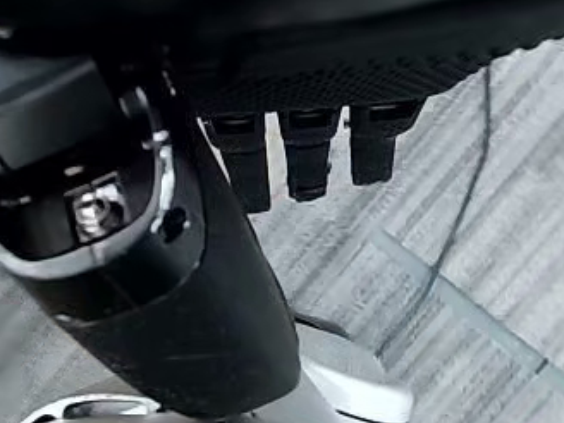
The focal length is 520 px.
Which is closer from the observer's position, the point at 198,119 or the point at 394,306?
the point at 198,119

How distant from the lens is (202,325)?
81 millimetres

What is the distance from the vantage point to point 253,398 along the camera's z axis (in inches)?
4.05

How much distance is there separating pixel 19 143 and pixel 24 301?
0.572m

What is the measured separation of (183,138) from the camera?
0.067m

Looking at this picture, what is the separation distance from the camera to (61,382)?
55.2 cm

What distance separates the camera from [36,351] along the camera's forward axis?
21.87 inches

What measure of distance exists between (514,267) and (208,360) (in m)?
0.550

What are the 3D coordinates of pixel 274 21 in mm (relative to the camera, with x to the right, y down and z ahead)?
(-1, -21, 60)

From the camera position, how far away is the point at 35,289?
6.3 cm

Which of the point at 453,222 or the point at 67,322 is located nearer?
the point at 67,322

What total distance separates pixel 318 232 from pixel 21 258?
0.523 metres

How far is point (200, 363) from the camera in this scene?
0.286 ft

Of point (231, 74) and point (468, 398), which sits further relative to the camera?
point (468, 398)

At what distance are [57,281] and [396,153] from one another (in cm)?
54.8

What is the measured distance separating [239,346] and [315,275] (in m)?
0.488

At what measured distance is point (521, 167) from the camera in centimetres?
57.9

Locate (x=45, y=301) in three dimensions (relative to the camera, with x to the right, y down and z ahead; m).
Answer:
(-0.031, 0.012, 0.065)

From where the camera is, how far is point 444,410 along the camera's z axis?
0.563 metres

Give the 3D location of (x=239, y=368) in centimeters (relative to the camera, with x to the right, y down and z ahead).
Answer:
(-0.8, 2.9, 9.5)

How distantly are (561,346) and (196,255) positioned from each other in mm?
596
